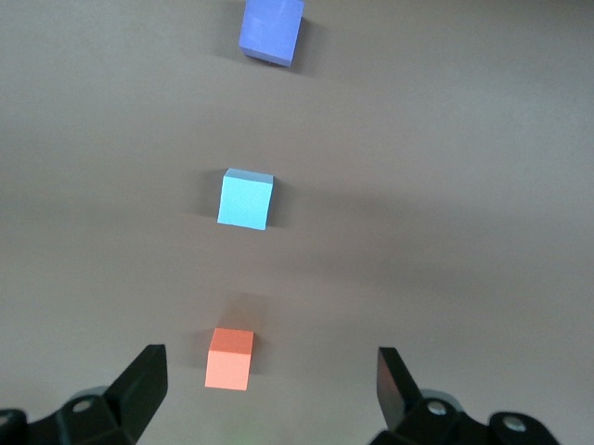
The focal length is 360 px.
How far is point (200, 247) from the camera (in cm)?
51.7
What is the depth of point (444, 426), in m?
0.097
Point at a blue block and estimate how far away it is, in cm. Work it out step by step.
Pixel: (271, 20)
Opposite edges: (243, 22), (297, 34)
Apparent span = √((297 - 243)² + (34 - 22)²) = 55 px
Physical span ≈ 5.8 cm
Distance from the camera = focal length × physical span / apparent span = 360 × 5.8 / 55 = 38.0 cm
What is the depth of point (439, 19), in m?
0.447
